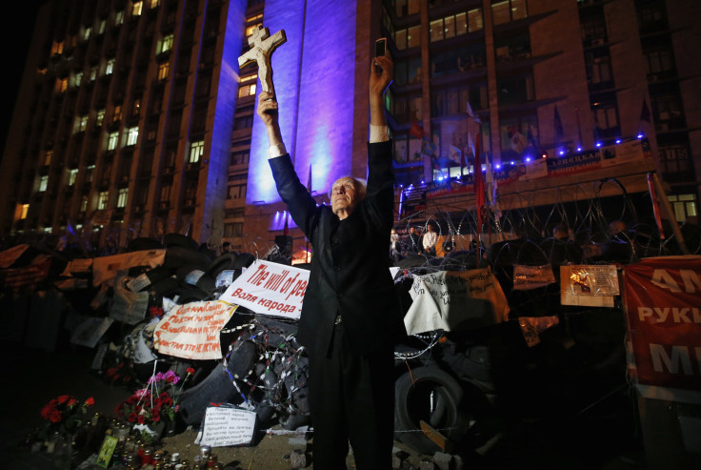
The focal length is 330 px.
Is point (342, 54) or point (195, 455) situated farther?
point (342, 54)

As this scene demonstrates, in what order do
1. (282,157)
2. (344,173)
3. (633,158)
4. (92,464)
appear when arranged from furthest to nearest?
(344,173)
(633,158)
(92,464)
(282,157)

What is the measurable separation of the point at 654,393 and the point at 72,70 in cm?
6122

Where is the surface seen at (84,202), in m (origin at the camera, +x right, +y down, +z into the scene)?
(-30.23, -3.68, 37.88)

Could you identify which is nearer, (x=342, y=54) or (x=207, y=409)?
(x=207, y=409)

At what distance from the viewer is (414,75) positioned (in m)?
27.4

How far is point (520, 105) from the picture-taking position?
2262cm

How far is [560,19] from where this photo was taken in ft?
73.6

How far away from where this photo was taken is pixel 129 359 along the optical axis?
20.3 feet

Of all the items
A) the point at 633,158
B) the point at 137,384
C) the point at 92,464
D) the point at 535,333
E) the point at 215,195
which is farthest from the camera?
the point at 215,195

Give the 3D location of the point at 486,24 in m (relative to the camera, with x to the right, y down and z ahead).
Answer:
(9.91, -15.36, 24.34)

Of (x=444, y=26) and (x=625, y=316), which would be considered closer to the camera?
(x=625, y=316)

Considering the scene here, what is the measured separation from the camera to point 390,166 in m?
2.15

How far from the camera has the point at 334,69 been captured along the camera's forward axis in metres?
26.1

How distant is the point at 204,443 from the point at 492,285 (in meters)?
4.52

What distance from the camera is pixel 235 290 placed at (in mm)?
5066

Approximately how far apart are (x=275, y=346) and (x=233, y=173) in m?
30.5

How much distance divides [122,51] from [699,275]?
53225mm

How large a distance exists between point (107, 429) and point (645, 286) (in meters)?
7.09

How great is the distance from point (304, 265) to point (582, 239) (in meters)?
7.80

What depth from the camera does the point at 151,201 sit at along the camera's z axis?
33.1m

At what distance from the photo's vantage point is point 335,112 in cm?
2511

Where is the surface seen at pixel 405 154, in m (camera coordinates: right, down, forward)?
(4.29, -6.27, 26.12)
